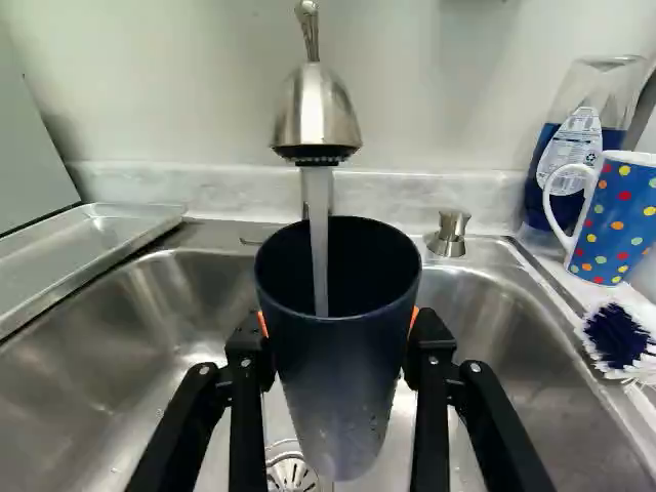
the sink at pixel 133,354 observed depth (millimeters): 354
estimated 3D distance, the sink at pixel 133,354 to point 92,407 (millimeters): 73
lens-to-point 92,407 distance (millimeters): 302
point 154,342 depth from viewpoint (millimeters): 381
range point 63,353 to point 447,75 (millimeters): 606
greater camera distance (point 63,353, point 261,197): point 261,197
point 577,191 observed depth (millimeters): 309
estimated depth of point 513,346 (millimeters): 285
